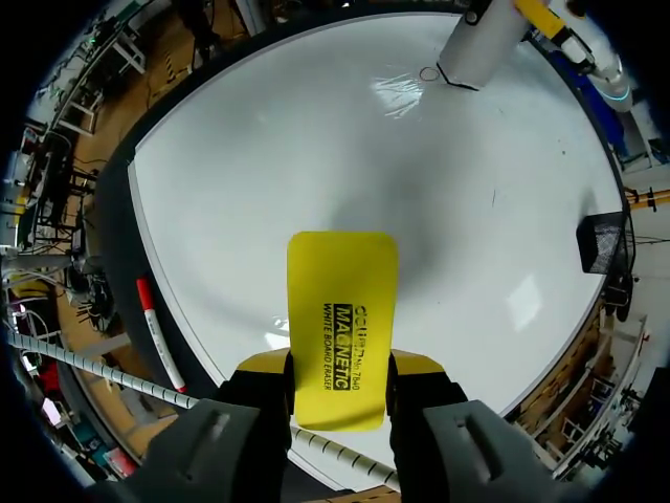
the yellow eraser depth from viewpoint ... 9.8 centimetres.
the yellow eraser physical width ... 4.7 centimetres.
